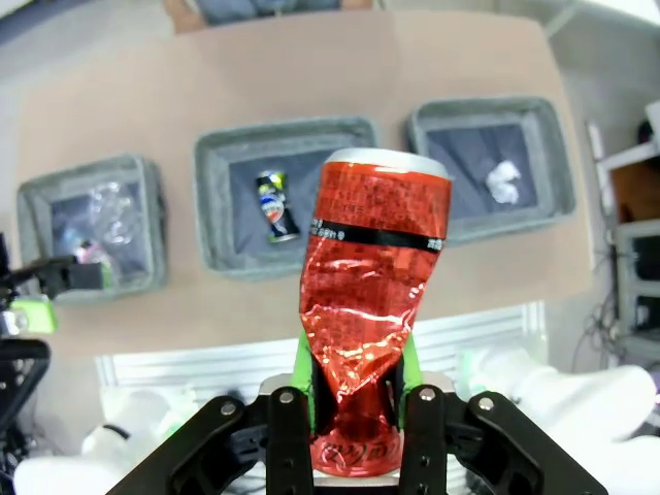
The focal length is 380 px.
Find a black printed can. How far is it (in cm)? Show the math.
Location: (271, 183)
Edges: (268, 171), (285, 241)
Size in pixels = √((285 - 268)² + (241 - 171)²) = 72 px
Physical size ≈ 11.0 cm
Depth = focal length × physical size / size in pixels = 380 × 11.0 / 72 = 58.1 cm
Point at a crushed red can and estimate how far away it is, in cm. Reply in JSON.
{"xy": [382, 213], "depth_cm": 12.5}
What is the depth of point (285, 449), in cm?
9.6
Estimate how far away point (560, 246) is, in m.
0.651
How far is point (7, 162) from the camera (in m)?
1.400
